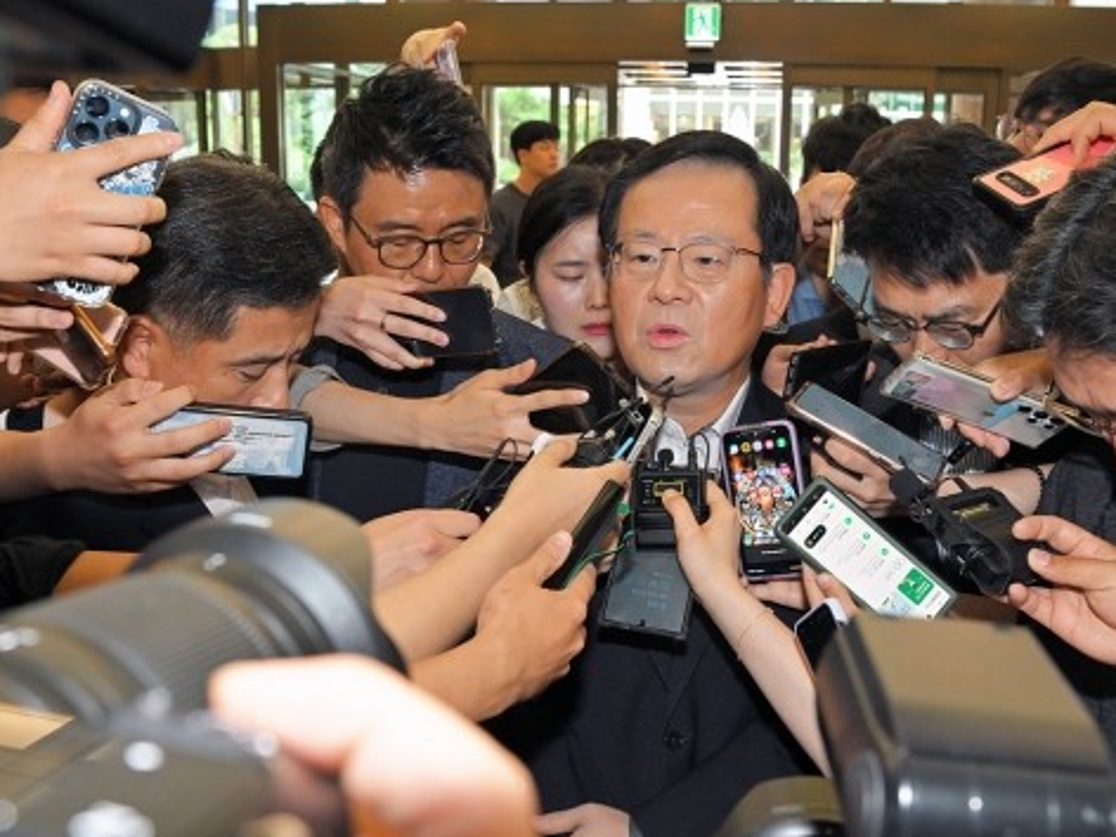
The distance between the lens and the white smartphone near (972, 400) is 1.50 metres.
